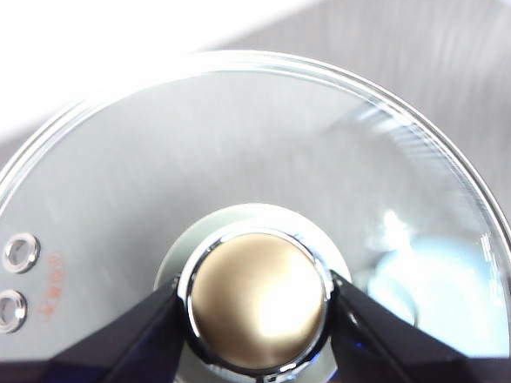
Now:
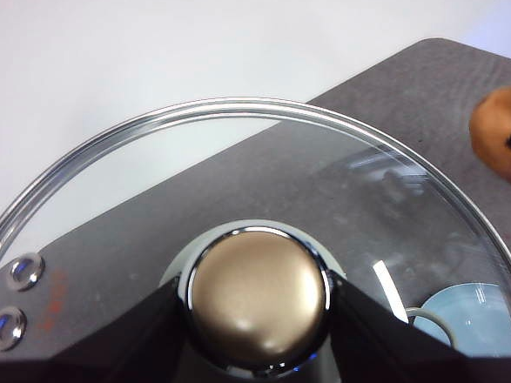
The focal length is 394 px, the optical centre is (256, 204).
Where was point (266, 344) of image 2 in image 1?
moved
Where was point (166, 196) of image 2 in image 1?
[102, 123]
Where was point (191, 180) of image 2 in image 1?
[132, 107]
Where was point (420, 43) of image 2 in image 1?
out of view
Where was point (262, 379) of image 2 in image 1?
on the gripper
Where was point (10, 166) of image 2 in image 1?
out of view
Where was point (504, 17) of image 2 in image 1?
out of view
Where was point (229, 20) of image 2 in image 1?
out of view
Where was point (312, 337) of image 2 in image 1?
on the gripper
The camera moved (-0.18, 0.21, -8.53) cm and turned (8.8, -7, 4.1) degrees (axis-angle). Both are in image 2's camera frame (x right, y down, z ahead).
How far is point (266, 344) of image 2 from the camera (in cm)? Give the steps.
Same point in image 1: it moved, so can't triangulate
Estimated depth ≈ 9.5 cm
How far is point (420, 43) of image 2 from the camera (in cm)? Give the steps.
Same point in image 1: out of view, so can't triangulate
Estimated depth ≈ 104.9 cm
